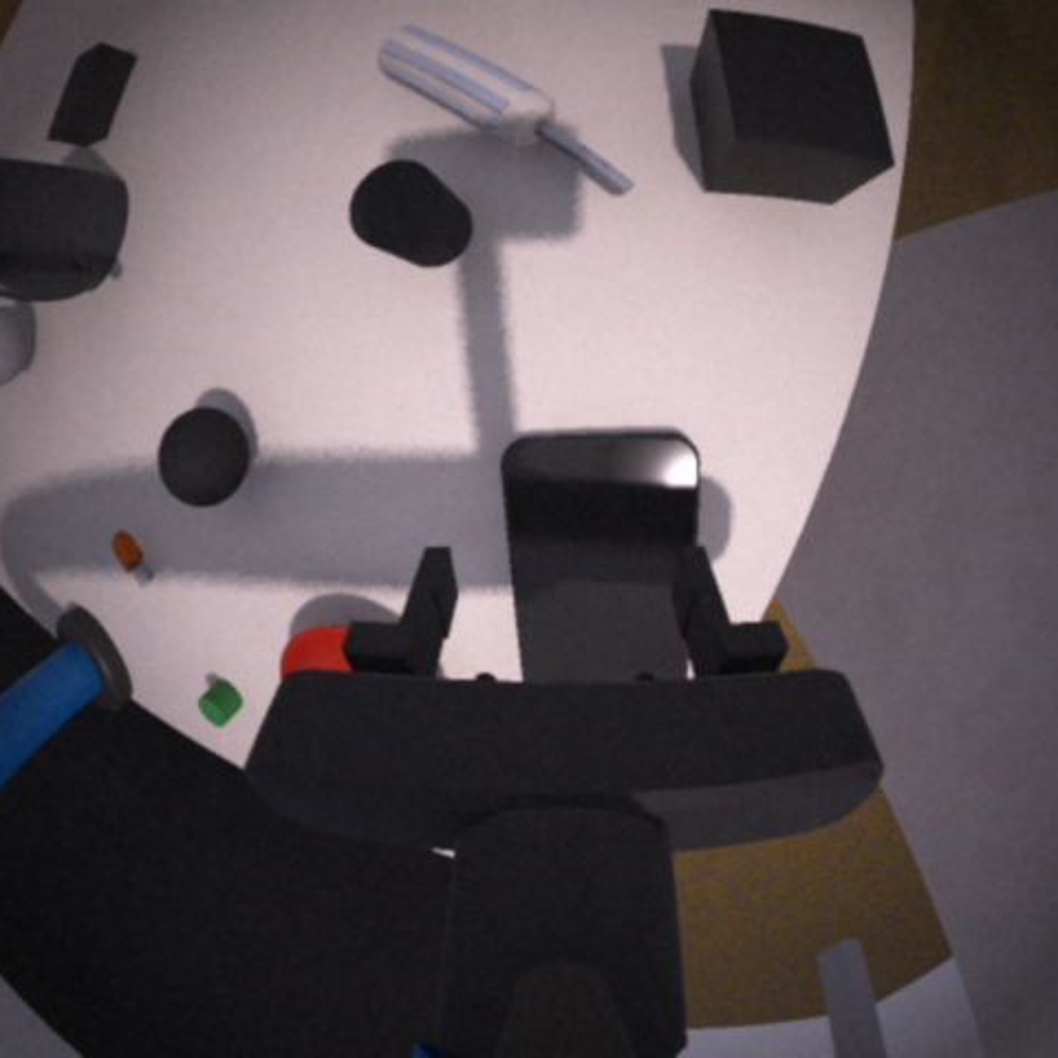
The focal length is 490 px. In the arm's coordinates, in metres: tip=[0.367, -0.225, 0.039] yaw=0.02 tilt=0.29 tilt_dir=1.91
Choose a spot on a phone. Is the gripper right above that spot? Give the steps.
Phone: at (598, 552)
Spot straight below the gripper: (571, 540)
Error right in the picture ~ 0.010 m
Error up in the picture ~ -0.005 m
Picture right, in the arm's axes = (cos(yaw), sin(yaw)) = (cos(0.02), sin(0.02)) = (1.000, 0.020)
Picture up, in the arm's axes = (-sin(yaw), cos(yaw)) = (-0.020, 1.000)
Move = error right * picture right + error up * picture up = 0.010 * (1.000, 0.020) + (-0.005) * (-0.020, 1.000) = (0.010, -0.005) m
Target = tip + move = (0.367, -0.225) + (0.010, -0.005) = (0.377, -0.230) m
Distance to move = sqrt(0.010**2 + (-0.005)**2) = 0.011 m
Lined up (within 0.02 m)? 0.011 < 0.02, so yes
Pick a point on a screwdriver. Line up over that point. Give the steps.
Screwdriver: at (486, 95)
Spot straight below the gripper: (571, 540)
Error right in the picture ~ -0.026 m
Error up in the picture ~ 0.157 m
Picture right, in the arm's axes = (cos(yaw), sin(yaw)) = (cos(0.02), sin(0.02)) = (1.000, 0.020)
Picture up, in the arm's axes = (-sin(yaw), cos(yaw)) = (-0.020, 1.000)
Move = error right * picture right + error up * picture up = -0.026 * (1.000, 0.020) + 0.157 * (-0.020, 1.000) = (-0.029, 0.156) m
Target = tip + move = (0.367, -0.225) + (-0.029, 0.156) = (0.338, -0.069) m
Distance to move = sqrt((-0.029)**2 + 0.156**2) = 0.159 m
Lined up to begin with (within 0.02 m)? 0.159 >= 0.02, so no
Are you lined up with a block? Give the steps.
Block: at (785, 109)
Spot straight below the gripper: (571, 540)
Error right in the picture ~ 0.061 m
Error up in the picture ~ 0.139 m
Picture right, in the arm's axes = (cos(yaw), sin(yaw)) = (cos(0.02), sin(0.02)) = (1.000, 0.020)
Picture up, in the arm's axes = (-sin(yaw), cos(yaw)) = (-0.020, 1.000)
Move = error right * picture right + error up * picture up = 0.061 * (1.000, 0.020) + 0.139 * (-0.020, 1.000) = (0.058, 0.140) m
Target = tip + move = (0.367, -0.225) + (0.058, 0.140) = (0.425, -0.085) m
Distance to move = sqrt(0.058**2 + 0.140**2) = 0.152 m
Lined up (within 0.02 m)? 0.152 >= 0.02, so no
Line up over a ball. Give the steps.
Ball: at (203, 457)
Spot straight below the gripper: (571, 540)
Error right in the picture ~ -0.138 m
Error up in the picture ~ 0.038 m
Picture right, in the arm's axes = (cos(yaw), sin(yaw)) = (cos(0.02), sin(0.02)) = (1.000, 0.020)
Picture up, in the arm's axes = (-sin(yaw), cos(yaw)) = (-0.020, 1.000)
Move = error right * picture right + error up * picture up = -0.138 * (1.000, 0.020) + 0.038 * (-0.020, 1.000) = (-0.139, 0.035) m
Target = tip + move = (0.367, -0.225) + (-0.139, 0.035) = (0.228, -0.190) m
Distance to move = sqrt((-0.139)**2 + 0.035**2) = 0.143 m
Lined up to begin with (within 0.02 m)? 0.143 >= 0.02, so no
